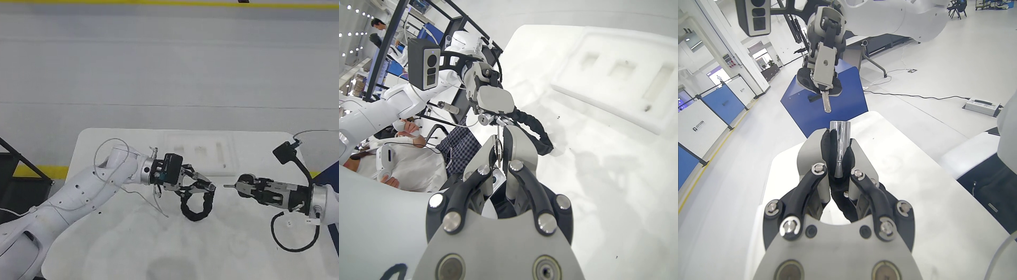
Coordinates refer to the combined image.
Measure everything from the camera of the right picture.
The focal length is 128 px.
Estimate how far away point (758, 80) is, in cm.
509.5
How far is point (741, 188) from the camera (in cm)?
156.0
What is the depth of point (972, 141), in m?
0.607
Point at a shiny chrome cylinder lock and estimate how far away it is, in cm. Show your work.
Location: (839, 138)
Edges: (838, 178), (840, 121)
Apparent size = sqrt((840 - 838)^2 + (178 - 121)^2) = 57 px
Actual size ≈ 5.2 cm
Distance from the camera = focal length * actual size / apparent size = 128 * 5.2 / 57 = 11.7 cm
